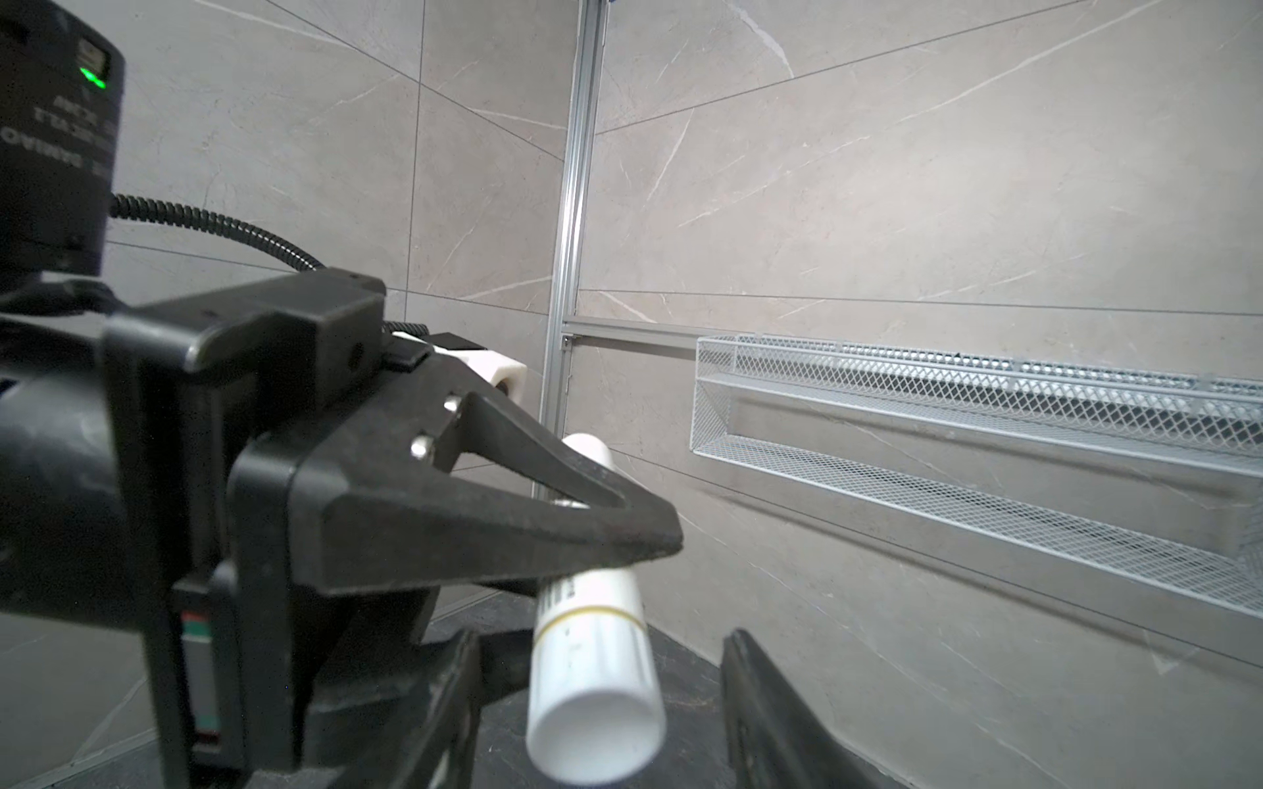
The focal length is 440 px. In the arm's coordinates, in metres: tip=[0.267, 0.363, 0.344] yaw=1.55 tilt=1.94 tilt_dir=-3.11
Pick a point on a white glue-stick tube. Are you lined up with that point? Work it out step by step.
White glue-stick tube: pixel (594, 713)
Where the gripper would land if lowered vertically: (598, 647)
Offset right in the picture: about -0.001 m
Offset up in the picture: about -0.019 m
Picture right, in the arm's axes = (cos(yaw), sin(yaw)) = (cos(1.55), sin(1.55)) = (0.021, 1.000)
Picture up, in the arm's axes = (-sin(yaw), cos(yaw)) = (-1.000, 0.021)
Move = offset right * picture right + offset up * picture up = -0.001 * (0.021, 1.000) + (-0.019) * (-1.000, 0.021) = (0.019, -0.001) m
New position = tip + move = (0.267, 0.363) + (0.019, -0.001) = (0.286, 0.362) m
Length of the move = sqrt(0.019^2 + (-0.001)^2) = 0.019 m
Lined up (within 0.02 m)? 0.019 < 0.02, so yes
